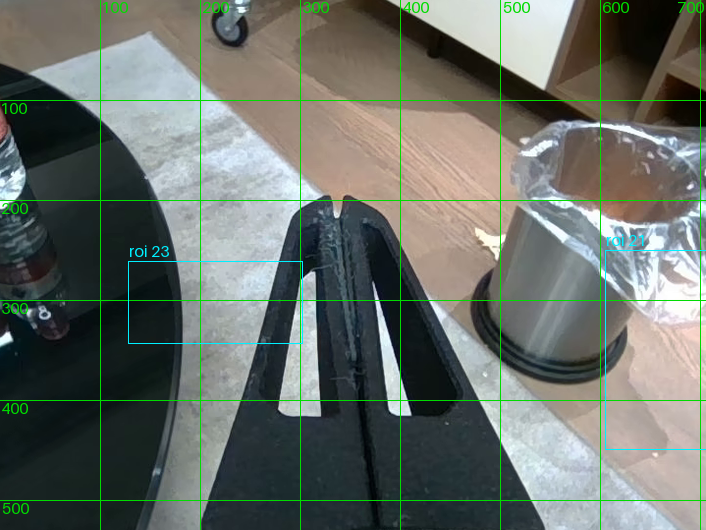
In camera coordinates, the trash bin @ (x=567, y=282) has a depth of 86.1 centimeters.
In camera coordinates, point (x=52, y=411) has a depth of 39.9 centimeters.
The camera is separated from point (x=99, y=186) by 53.8 centimeters.
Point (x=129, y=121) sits 132.9 centimeters from the camera.
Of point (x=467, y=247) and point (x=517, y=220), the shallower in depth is point (x=517, y=220).
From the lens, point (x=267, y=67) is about 151.6 centimeters away.
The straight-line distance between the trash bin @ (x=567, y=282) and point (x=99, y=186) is 60.0 centimeters.
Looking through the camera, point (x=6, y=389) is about 40.7 centimeters away.
